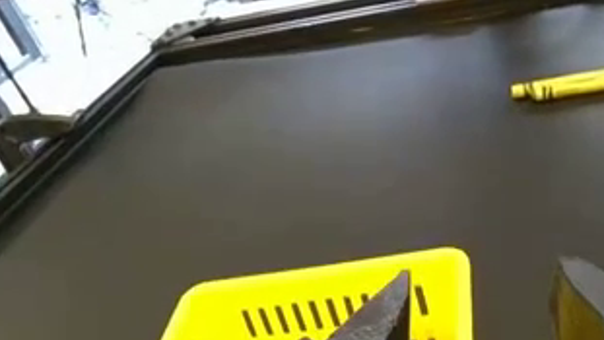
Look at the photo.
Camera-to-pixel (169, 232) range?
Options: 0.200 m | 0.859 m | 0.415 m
0.415 m
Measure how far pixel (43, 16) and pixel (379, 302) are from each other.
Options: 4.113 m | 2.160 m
4.113 m
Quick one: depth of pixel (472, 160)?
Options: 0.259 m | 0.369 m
0.369 m
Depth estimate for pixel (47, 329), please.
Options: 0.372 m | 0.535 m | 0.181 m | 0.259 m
0.372 m
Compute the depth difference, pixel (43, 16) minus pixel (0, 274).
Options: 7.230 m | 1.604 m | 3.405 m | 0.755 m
3.405 m
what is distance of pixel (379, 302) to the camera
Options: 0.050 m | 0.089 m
0.089 m
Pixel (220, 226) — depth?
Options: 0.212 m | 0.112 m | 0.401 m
0.401 m
